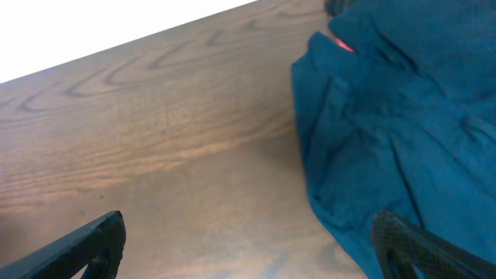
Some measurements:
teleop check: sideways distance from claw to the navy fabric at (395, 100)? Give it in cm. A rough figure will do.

right: 22 centimeters

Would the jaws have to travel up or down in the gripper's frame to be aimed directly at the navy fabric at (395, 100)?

down

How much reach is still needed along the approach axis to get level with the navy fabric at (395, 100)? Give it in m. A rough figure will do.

0.29 meters

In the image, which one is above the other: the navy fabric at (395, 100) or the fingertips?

the navy fabric at (395, 100)

